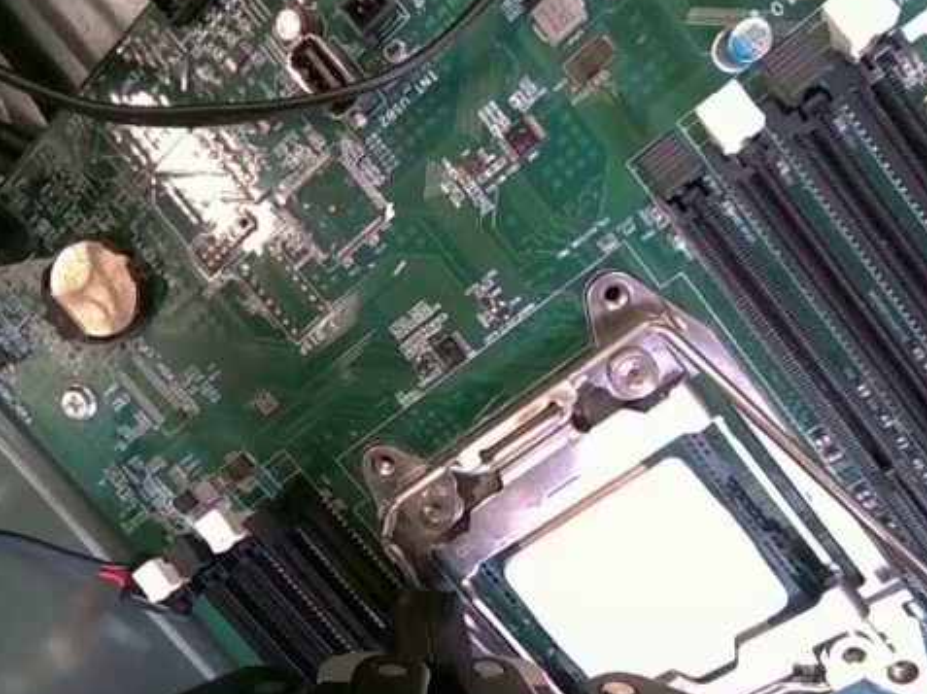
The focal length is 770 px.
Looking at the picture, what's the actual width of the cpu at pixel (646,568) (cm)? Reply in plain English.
The span of the cpu at pixel (646,568) from edge to edge is 4.3 centimeters.
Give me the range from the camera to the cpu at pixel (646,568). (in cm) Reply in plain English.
The cpu at pixel (646,568) sits 14.8 centimeters from the camera.
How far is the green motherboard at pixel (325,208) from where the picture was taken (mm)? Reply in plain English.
The depth of the green motherboard at pixel (325,208) is 148 millimeters.
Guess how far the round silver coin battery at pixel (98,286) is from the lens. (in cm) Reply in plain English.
From where the picture was taken, the round silver coin battery at pixel (98,286) is about 15.8 centimeters away.
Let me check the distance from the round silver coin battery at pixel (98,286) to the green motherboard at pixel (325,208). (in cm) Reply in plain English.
The direct distance between the round silver coin battery at pixel (98,286) and the green motherboard at pixel (325,208) works out to 5.0 centimeters.
